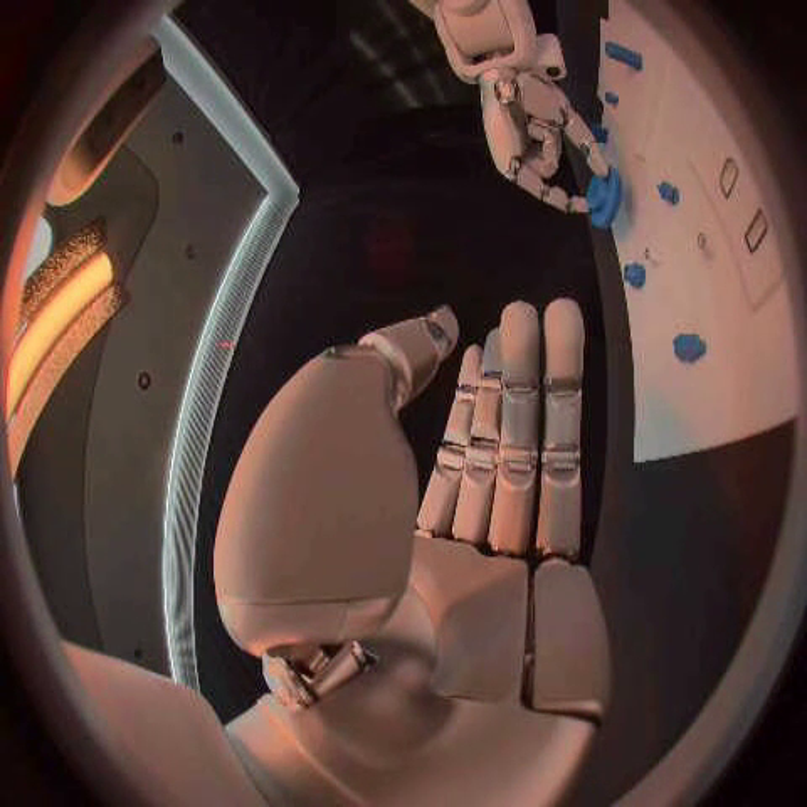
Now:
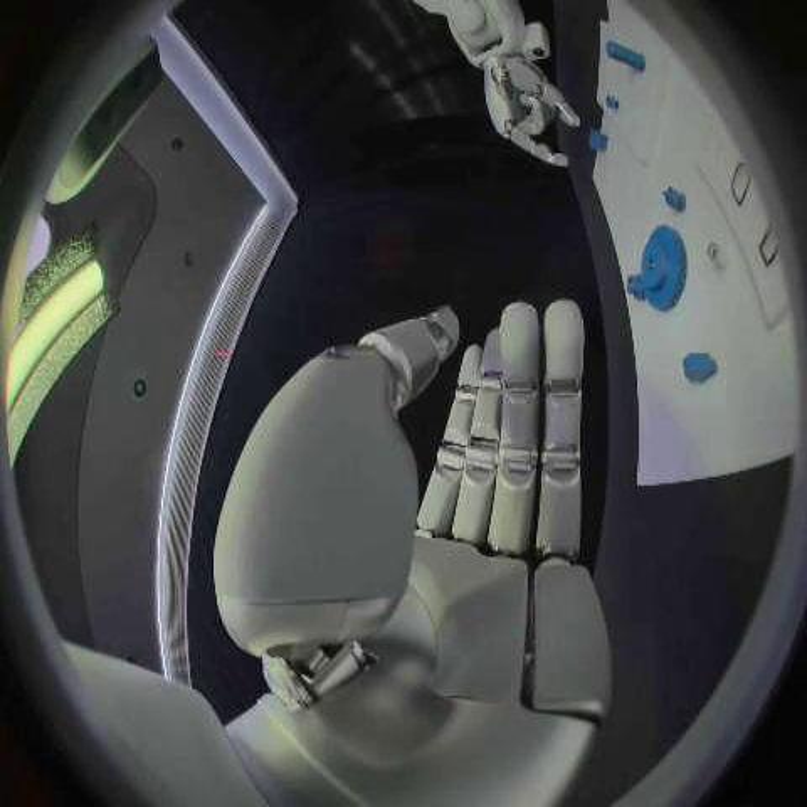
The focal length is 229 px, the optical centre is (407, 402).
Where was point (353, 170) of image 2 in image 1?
[355, 160]
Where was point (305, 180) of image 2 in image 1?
[305, 171]
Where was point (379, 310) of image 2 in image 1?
[382, 298]
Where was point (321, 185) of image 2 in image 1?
[323, 176]
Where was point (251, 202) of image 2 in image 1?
[252, 194]
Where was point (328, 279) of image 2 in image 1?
[332, 269]
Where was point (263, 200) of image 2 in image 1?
[264, 191]
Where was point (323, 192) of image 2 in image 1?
[325, 182]
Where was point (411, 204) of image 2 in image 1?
[413, 194]
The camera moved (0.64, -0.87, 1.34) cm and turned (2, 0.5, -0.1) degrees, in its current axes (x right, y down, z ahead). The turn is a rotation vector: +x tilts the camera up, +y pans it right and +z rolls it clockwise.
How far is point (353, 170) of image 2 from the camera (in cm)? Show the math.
Match in image 1: (355, 160)
Lens distortion: too large to triangulate
Depth by eye ≈ 122.8 cm
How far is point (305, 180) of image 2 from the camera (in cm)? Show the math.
Match in image 1: (305, 171)
Lens distortion: too large to triangulate
Depth by eye ≈ 140.3 cm
